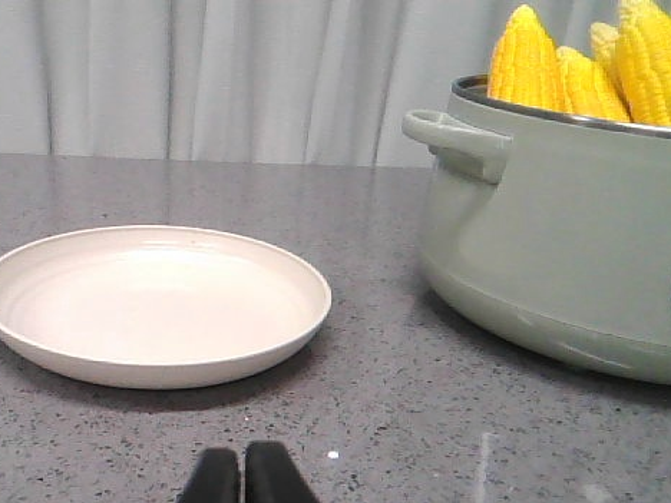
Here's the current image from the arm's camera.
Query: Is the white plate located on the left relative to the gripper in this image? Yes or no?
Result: Yes.
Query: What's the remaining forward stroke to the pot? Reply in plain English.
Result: About 9 in along the axis.
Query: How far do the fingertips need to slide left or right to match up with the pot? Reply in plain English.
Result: For the pot: 6 in right.
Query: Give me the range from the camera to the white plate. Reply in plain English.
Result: Somewhere near 17 in.
